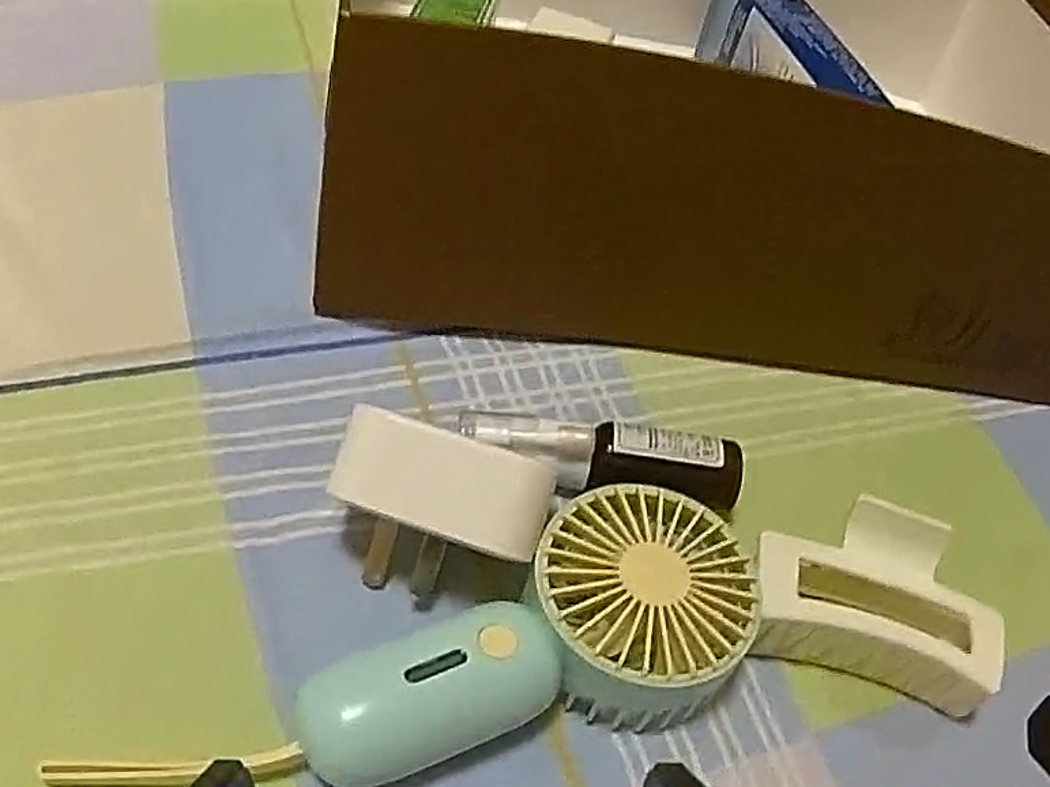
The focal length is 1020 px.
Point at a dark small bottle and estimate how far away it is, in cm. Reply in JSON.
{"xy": [651, 456], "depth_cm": 30.5}
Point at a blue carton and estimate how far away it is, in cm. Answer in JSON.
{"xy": [796, 31], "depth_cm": 40.5}
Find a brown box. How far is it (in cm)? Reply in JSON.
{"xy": [692, 213], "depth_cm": 30.8}
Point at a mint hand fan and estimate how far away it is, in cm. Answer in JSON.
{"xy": [644, 607], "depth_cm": 26.0}
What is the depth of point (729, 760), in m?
0.27
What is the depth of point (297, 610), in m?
0.28
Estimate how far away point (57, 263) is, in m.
0.34
